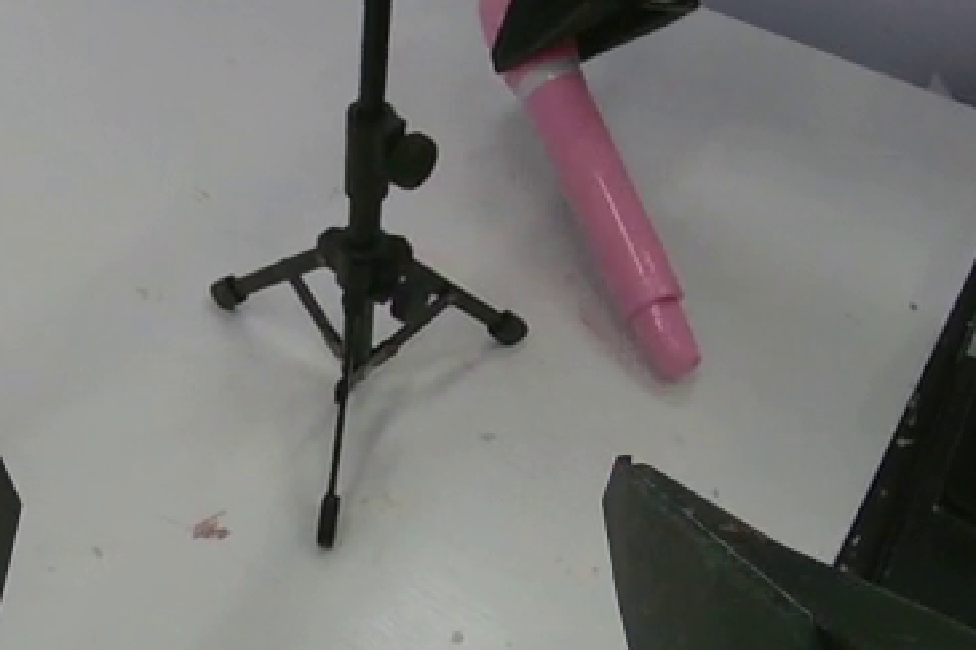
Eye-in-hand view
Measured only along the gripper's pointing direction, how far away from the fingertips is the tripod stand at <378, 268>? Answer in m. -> About 0.236 meters.
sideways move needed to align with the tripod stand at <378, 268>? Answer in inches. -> Right 0.7 inches.
